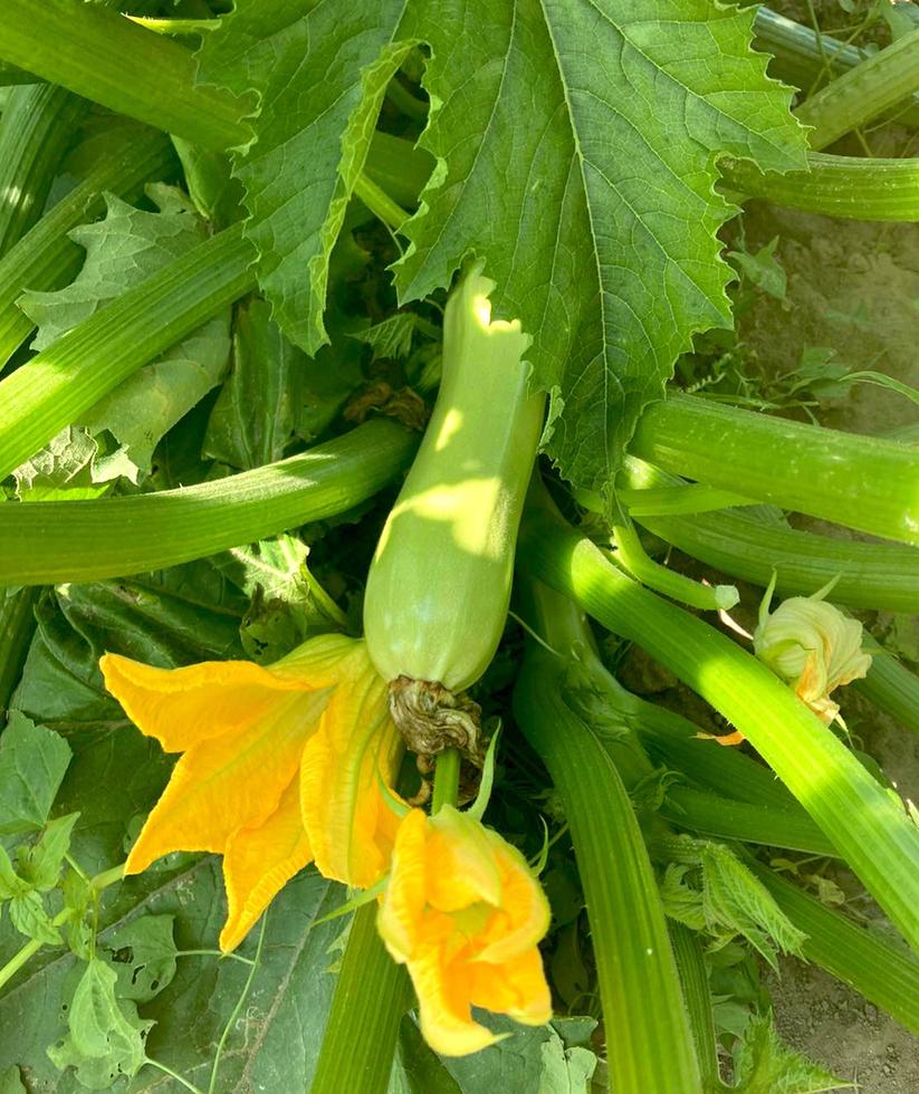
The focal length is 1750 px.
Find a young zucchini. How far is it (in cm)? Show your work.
Position in the image: (455, 526)
Endpoints: (418, 750), (491, 281)
Size in pixels = sqrt((491 - 418)**2 + (750 - 281)**2) = 475 px
Actual size ~ 18.5 cm
Depth = focal length * actual size / size in pixels = 1750 * 18.5 / 475 = 68.2 cm
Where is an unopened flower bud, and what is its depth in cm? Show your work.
Position in the image: (811, 648)
Endpoints: (767, 589), (838, 717)
Size in pixels = sqrt((838 - 767)**2 + (717 - 589)**2) = 146 px
Actual size ~ 5.4 cm
Depth = focal length * actual size / size in pixels = 1750 * 5.4 / 146 = 64.7 cm
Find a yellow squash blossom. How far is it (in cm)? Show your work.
Position in the image: (269, 768)
Endpoints: (102, 670), (392, 840)
Size in pixels = sqrt((392 - 102)**2 + (840 - 670)**2) = 336 px
Actual size ~ 12.0 cm
Depth = focal length * actual size / size in pixels = 1750 * 12.0 / 336 = 62.5 cm
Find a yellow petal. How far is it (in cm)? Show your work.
Position in the image: (352, 778)
Endpoints: (347, 883), (361, 649)
Size in pixels = sqrt((361 - 347)**2 + (883 - 649)**2) = 234 px
Actual size ~ 8.4 cm
Depth = focal length * actual size / size in pixels = 1750 * 8.4 / 234 = 62.8 cm
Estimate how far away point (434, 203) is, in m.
0.59
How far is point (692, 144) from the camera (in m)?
0.60
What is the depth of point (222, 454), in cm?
75.0
